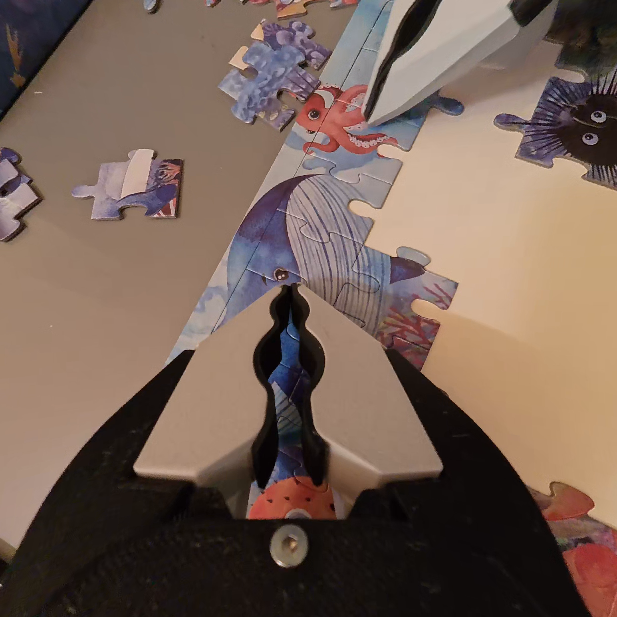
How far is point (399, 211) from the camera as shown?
0.530ft

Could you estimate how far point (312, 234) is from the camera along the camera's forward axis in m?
0.161

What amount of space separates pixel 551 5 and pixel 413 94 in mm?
58

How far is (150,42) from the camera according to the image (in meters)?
0.196

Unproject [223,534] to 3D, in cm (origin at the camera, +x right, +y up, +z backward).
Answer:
(-1.4, -3.6, -4.9)

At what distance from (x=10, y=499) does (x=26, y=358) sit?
66 mm

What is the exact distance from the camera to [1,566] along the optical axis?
130 mm

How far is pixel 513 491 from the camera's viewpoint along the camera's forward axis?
0.062m

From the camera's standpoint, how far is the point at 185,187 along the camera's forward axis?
0.569 ft

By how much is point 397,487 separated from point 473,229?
0.133m

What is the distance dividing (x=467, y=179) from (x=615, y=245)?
69mm

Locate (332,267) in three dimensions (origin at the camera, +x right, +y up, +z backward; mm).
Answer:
(11, 19, -157)

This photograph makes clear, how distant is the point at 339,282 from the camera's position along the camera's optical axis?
15.5 cm

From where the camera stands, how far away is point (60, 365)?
15.4 cm

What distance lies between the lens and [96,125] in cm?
18.5

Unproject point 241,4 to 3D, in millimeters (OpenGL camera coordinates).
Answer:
(-41, 178, -198)

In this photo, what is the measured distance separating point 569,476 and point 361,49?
0.227 meters

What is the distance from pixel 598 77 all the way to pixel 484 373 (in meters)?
0.156
